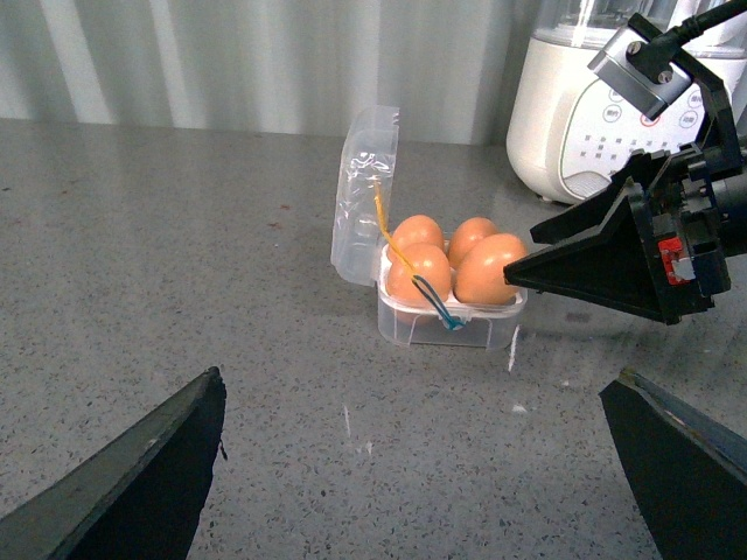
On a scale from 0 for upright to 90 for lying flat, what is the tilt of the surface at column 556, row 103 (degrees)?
6°.
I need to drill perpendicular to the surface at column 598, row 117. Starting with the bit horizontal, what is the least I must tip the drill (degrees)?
1°.
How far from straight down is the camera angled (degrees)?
58°.
